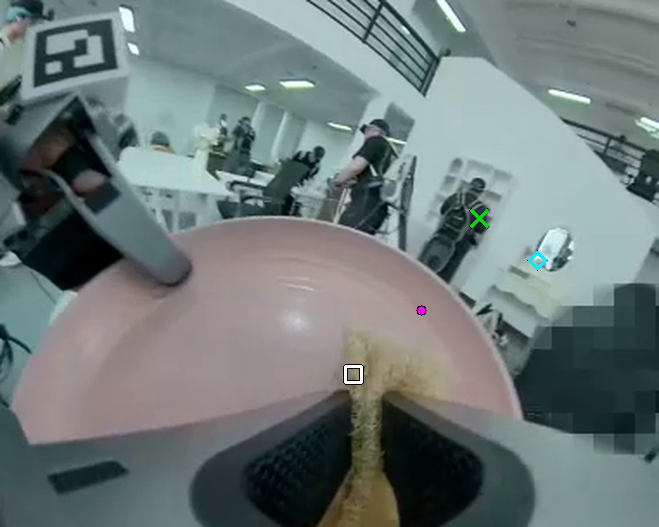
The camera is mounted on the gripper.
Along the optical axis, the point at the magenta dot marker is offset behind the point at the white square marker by 6 centimetres.
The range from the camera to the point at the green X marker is 277 centimetres.
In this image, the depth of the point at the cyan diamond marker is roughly 257 centimetres.
